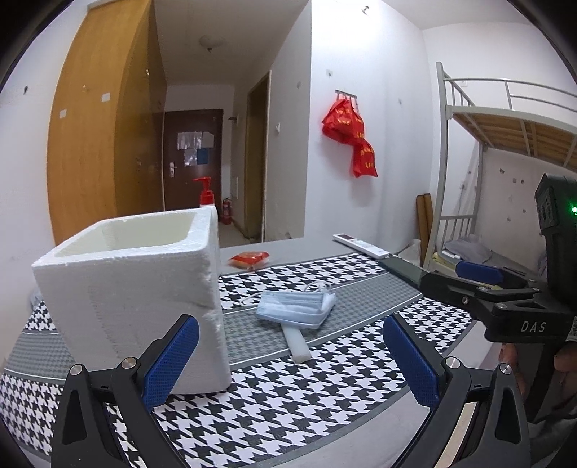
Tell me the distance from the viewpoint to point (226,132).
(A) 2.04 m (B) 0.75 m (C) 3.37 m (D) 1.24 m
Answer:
(C) 3.37 m
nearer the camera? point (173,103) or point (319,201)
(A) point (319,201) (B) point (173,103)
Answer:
(A) point (319,201)
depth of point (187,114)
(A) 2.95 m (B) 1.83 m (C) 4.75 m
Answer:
(A) 2.95 m
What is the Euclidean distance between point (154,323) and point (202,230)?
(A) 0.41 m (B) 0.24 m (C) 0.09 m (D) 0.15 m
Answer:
(C) 0.09 m
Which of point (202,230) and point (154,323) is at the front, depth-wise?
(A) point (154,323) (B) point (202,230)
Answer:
(A) point (154,323)
